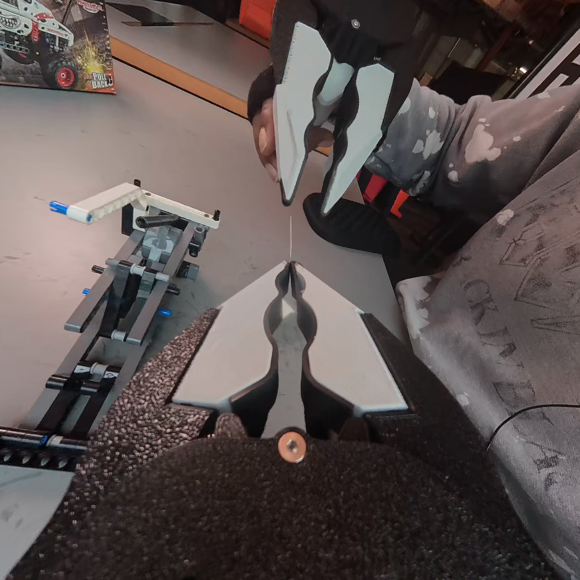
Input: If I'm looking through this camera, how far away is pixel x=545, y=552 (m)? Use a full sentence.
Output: The estimated depth of pixel x=545, y=552 from the camera is 0.185 metres.
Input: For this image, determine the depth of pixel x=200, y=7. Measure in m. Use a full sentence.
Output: Pixel x=200, y=7 sits 2.986 metres from the camera.
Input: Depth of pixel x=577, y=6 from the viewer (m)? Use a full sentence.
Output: The depth at pixel x=577, y=6 is 3.491 metres.
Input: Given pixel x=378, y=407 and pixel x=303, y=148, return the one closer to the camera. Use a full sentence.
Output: Weighing pixel x=378, y=407 against pixel x=303, y=148 for camera distance, the nearer is pixel x=378, y=407.
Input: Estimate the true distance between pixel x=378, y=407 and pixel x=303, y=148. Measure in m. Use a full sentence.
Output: The estimated distance from pixel x=303, y=148 to pixel x=378, y=407 is 0.136 metres.
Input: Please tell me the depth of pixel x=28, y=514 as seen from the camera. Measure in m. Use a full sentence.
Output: Pixel x=28, y=514 is at a depth of 0.118 metres.
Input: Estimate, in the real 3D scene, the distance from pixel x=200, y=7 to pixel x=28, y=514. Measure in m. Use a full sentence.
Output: The estimated distance from pixel x=28, y=514 to pixel x=200, y=7 is 4.685 metres.
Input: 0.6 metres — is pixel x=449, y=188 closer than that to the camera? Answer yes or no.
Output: Yes.
